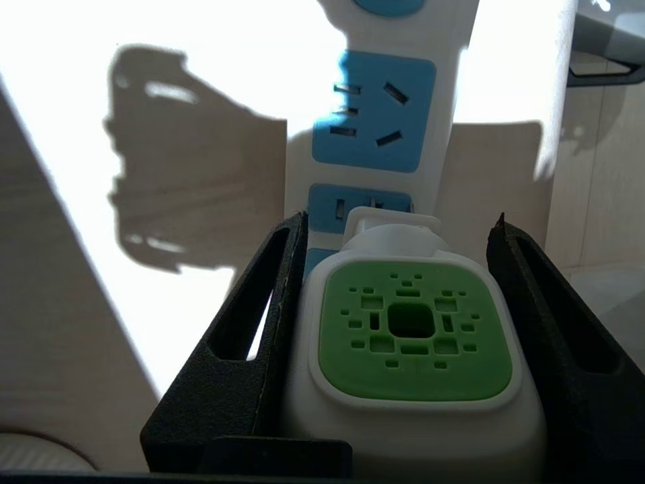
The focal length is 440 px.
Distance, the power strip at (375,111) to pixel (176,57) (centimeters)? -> about 7.4 cm
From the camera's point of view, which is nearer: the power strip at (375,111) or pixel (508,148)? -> the power strip at (375,111)
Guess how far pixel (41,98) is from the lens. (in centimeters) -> about 16.8 cm
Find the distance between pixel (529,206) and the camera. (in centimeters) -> about 17.7 cm
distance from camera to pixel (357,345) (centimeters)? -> about 7.4 cm
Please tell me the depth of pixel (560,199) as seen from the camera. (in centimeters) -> about 95.9 cm
